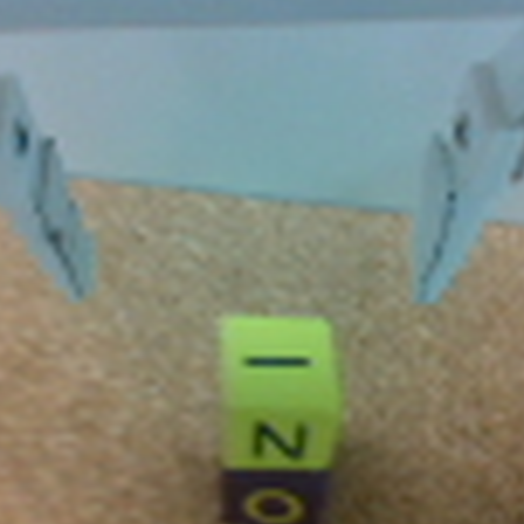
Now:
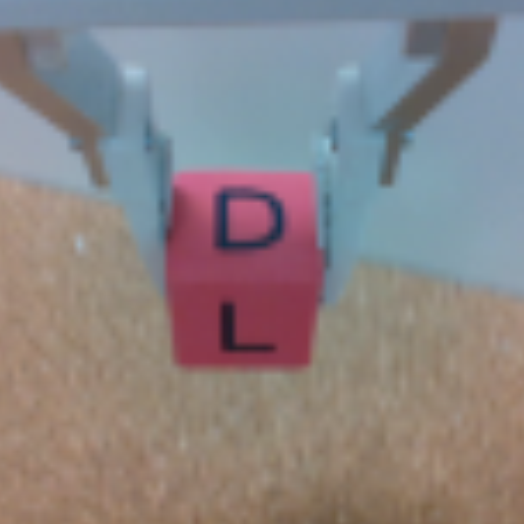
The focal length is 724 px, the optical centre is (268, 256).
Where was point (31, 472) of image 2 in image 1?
out of view
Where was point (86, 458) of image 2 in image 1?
out of view
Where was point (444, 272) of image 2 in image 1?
[127, 180]
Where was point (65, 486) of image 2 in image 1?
out of view
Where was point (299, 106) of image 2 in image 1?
out of view
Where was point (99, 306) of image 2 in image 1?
out of view
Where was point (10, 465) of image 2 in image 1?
out of view
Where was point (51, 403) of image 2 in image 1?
out of view
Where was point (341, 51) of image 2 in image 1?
out of view
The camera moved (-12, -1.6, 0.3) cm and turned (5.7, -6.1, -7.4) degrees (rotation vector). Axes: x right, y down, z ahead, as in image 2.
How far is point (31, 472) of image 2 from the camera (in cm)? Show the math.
Same point in image 1: out of view, so can't triangulate
Depth by eye ≈ 27.1 cm
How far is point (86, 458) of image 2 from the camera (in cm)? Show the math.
Same point in image 1: out of view, so can't triangulate
Depth by eye ≈ 27.8 cm
